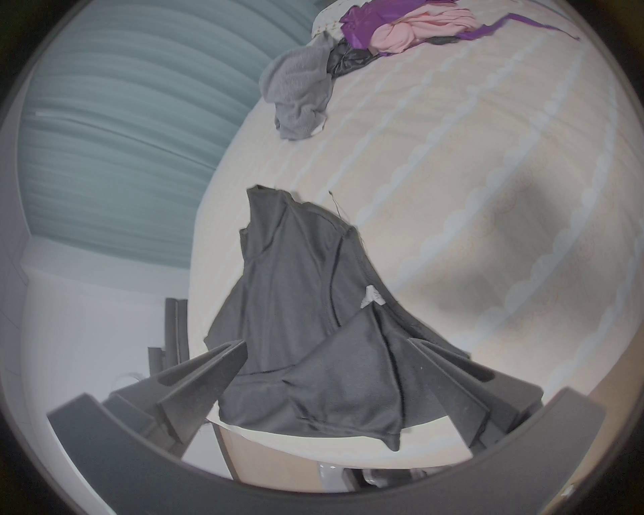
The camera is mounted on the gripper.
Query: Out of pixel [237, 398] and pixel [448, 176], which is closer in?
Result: Pixel [448, 176].
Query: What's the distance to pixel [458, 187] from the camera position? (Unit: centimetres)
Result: 12.3cm.
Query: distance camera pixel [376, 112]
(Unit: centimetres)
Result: 19.5cm.
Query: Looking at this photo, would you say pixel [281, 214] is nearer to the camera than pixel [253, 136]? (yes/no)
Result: Yes.
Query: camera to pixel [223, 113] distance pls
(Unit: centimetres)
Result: 95.8cm.
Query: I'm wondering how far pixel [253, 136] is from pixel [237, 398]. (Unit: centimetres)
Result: 82.7cm.
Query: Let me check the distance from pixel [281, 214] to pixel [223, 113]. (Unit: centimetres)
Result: 139.3cm.
